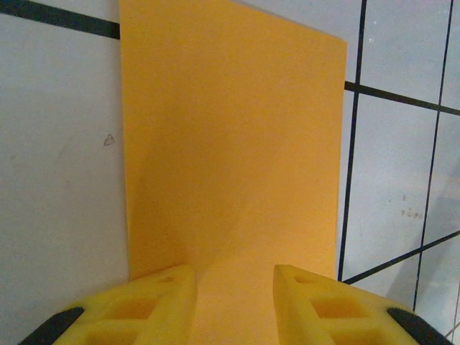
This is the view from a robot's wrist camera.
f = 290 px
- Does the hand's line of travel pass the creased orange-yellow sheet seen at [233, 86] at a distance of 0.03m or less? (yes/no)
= No
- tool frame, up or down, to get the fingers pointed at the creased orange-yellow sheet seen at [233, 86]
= up
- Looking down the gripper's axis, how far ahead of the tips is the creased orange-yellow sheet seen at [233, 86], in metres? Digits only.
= 0.029
